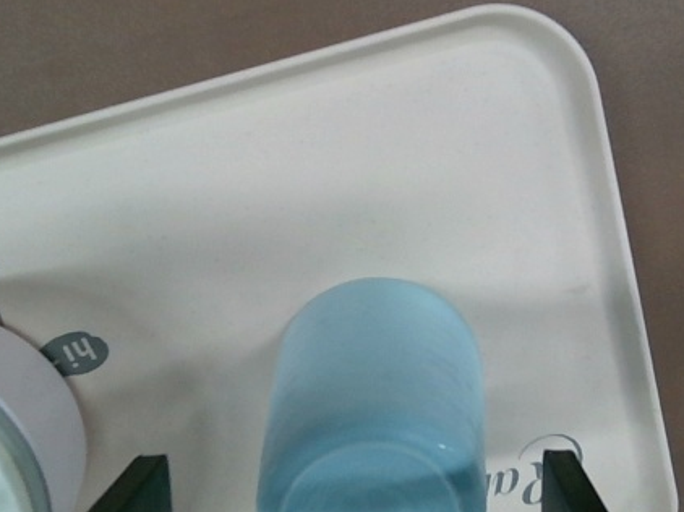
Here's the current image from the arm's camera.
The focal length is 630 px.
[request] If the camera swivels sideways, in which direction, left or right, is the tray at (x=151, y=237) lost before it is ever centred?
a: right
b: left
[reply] a
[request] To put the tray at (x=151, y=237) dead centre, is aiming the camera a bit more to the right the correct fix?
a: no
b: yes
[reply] a
